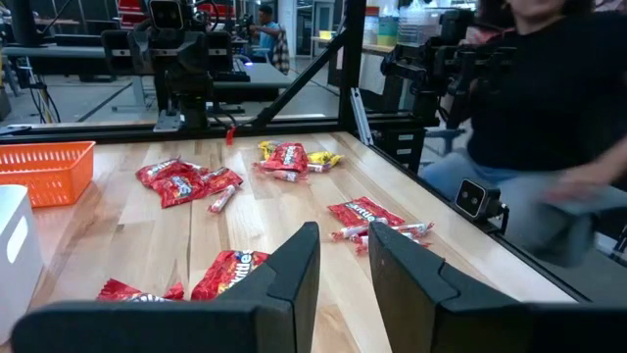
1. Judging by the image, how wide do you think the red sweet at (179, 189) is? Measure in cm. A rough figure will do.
roughly 6 centimetres
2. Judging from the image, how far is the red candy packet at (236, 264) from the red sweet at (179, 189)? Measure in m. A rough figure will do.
Just about 0.19 metres.
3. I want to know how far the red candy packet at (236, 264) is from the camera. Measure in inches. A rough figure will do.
About 13 inches.
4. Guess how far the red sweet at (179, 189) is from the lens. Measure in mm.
Roughly 457 millimetres from the viewpoint.
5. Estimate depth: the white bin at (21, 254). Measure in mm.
Estimated at 268 millimetres.
